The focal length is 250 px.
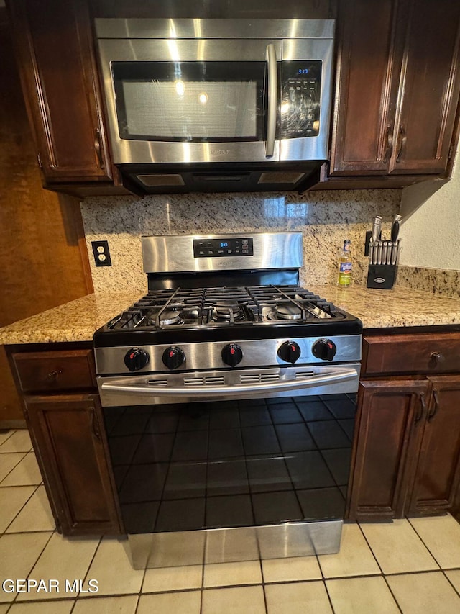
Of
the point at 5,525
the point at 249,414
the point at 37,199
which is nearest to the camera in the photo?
the point at 249,414

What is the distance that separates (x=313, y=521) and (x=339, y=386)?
0.58 m

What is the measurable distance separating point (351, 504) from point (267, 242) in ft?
4.03

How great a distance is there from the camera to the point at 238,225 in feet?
4.55

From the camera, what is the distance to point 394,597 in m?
0.88

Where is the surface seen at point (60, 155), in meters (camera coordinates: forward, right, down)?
(1.01, -0.70, -0.62)

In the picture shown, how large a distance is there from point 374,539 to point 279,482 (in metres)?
0.57

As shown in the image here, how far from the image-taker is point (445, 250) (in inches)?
44.6

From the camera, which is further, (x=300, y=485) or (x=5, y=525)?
(x=5, y=525)

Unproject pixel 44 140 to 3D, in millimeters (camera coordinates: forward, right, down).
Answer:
(988, -747, -670)

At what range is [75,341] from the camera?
31.9 inches

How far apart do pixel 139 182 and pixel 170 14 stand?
1.94 feet

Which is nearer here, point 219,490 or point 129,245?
point 219,490

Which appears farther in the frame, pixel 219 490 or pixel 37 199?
pixel 37 199

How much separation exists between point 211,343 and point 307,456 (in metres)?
0.55

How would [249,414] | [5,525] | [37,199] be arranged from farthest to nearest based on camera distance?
[37,199] → [5,525] → [249,414]

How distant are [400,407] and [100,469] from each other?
1.14 metres

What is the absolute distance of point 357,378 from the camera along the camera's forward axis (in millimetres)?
852

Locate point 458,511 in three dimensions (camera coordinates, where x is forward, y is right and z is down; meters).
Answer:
(1.08, 1.00, 0.90)

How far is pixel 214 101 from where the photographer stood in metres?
0.95

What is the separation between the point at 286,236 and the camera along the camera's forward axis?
4.35 feet

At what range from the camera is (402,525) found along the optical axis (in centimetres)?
110

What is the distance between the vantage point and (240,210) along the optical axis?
54.0 inches
